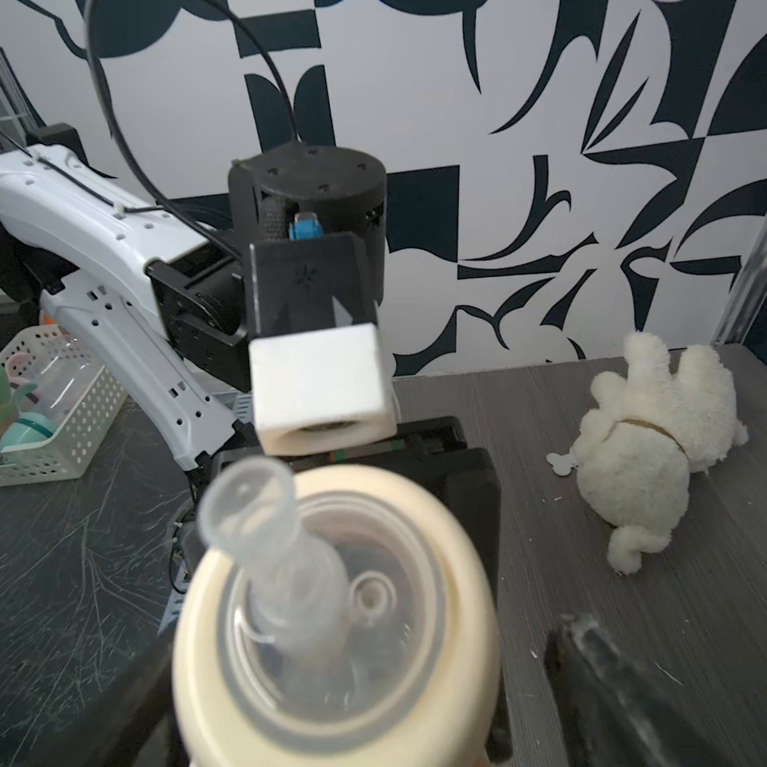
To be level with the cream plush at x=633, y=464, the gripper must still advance 30 cm.
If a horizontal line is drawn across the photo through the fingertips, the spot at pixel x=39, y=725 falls below it.
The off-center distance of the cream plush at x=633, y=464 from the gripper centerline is 25 cm right.
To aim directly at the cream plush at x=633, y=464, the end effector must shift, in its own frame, down.
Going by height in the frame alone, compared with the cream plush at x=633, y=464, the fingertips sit lower.
